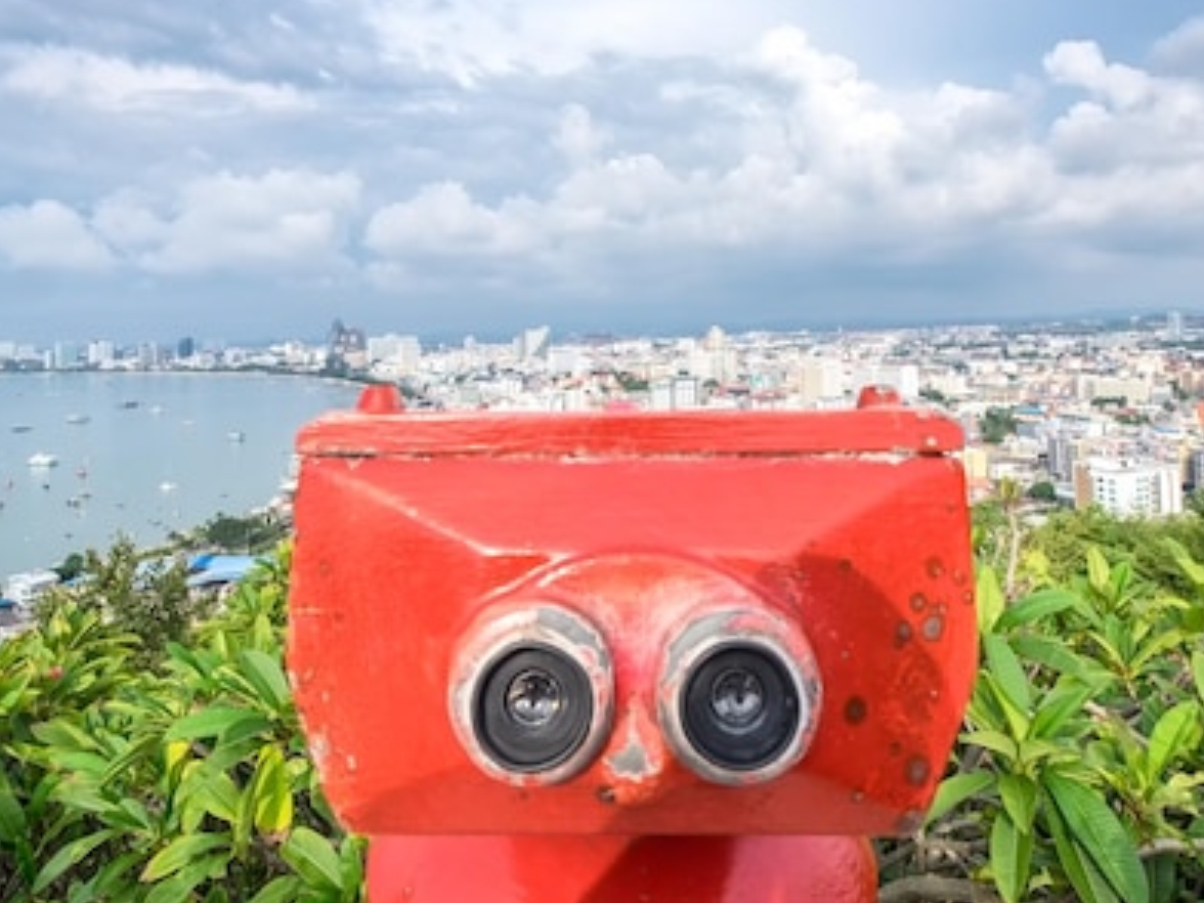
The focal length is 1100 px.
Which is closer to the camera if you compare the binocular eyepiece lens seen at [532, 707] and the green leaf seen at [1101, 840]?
The binocular eyepiece lens
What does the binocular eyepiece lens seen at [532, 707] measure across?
4.0 cm
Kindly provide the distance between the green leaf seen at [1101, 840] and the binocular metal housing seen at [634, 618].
40.7 cm
